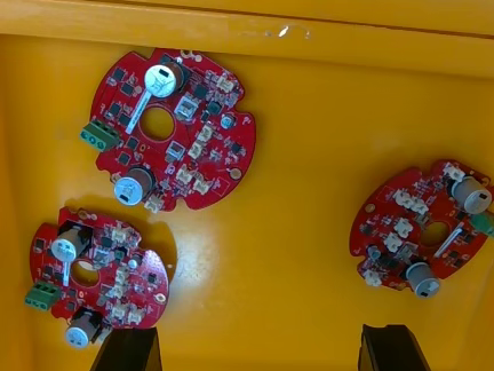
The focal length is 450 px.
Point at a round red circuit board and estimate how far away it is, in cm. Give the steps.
Location: (372, 233)
Edge pixels: (362, 276), (482, 174)
Span in the image = sqrt((482 - 362)^2 + (276 - 174)^2) = 157 px
Actual span ≈ 9.3 cm
Depth = focal length * actual span / span in the image = 450 * 9.3 / 157 = 26.7 cm
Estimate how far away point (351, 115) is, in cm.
24.9
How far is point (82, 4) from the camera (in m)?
0.165
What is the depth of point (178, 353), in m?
0.312
